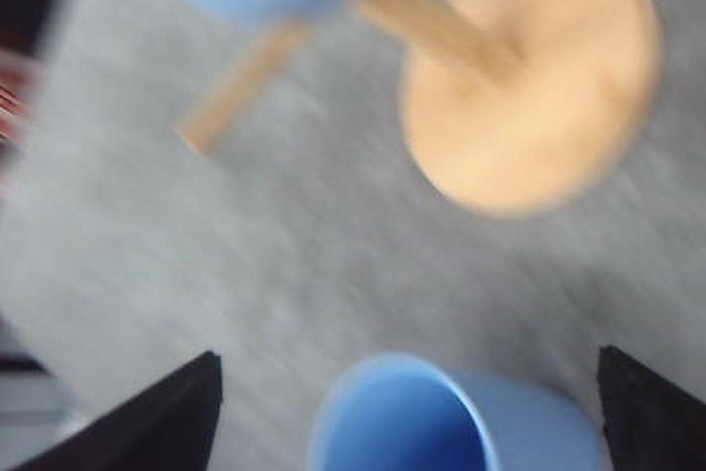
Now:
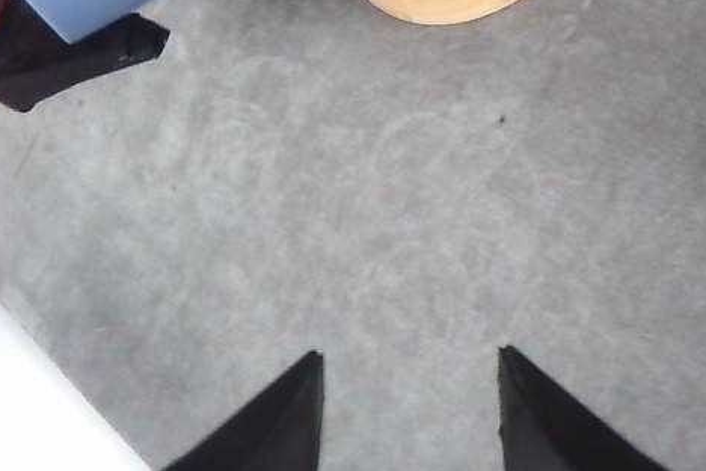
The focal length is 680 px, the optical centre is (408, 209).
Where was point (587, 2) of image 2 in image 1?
[633, 183]
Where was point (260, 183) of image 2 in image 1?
[360, 352]
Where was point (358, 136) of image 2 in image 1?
[443, 307]
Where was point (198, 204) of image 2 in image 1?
[307, 373]
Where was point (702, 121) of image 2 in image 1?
out of view
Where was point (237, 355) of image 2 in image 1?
out of view
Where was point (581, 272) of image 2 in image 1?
hidden
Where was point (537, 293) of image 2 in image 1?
hidden
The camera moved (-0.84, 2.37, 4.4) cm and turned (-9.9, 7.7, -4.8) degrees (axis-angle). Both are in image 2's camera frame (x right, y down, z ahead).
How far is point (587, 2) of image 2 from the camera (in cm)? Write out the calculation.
In image 1: (633, 183)
Lens distortion: small
Without the rotation = (633, 183) rotated by (9.9, -7.7, 4.8) degrees = (545, 81)
Shift in y = 81 - 2 = 79 px
Pixels from centre = 81 - 209 = -128 px
Depth = (focal length · move down - pixels from centre · move ahead) / shift = (680 · 2.37 - (-128) · 4.4) / 79 = (1611.6 - (-563.2)) / 79 = 2174.8 / 79 = 27.5 cm
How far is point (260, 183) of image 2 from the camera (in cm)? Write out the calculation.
In image 1: (360, 352)
Lens distortion: small
Without the rotation = (360, 352) rotated by (9.9, -7.7, 4.8) degrees = (262, 226)
Shift in y = 226 - 183 = 43 px
Pixels from centre = 226 - 209 = 17 px
Depth = (focal length · move down - pixels from centre · move ahead) / shift = (680 · 2.37 - 17 · 4.4) / 43 = (1611.6 - 74.8) / 43 = 1536.8 / 43 = 35.7 cm
